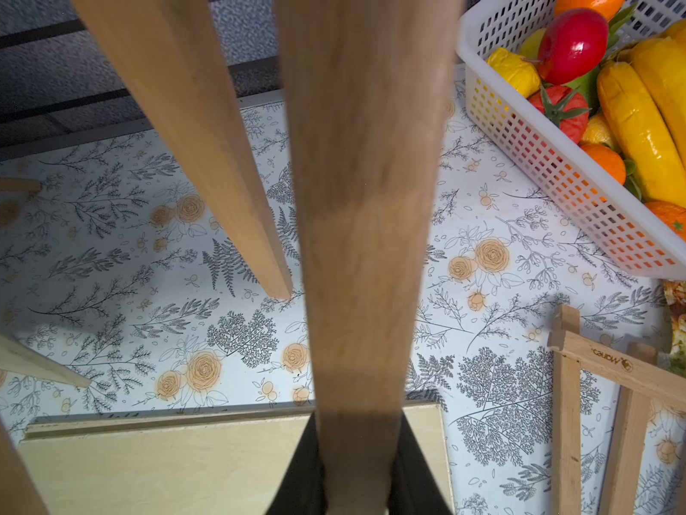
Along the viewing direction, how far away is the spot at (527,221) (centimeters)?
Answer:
34.5 cm
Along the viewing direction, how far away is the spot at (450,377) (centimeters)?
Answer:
30.9 cm
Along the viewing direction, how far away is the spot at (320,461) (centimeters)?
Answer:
7.4 cm
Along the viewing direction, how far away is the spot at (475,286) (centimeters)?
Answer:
33.2 cm
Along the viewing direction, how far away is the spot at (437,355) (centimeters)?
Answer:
31.6 cm
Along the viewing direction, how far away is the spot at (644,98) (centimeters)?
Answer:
27.0 cm
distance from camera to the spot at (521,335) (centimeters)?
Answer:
31.2 cm
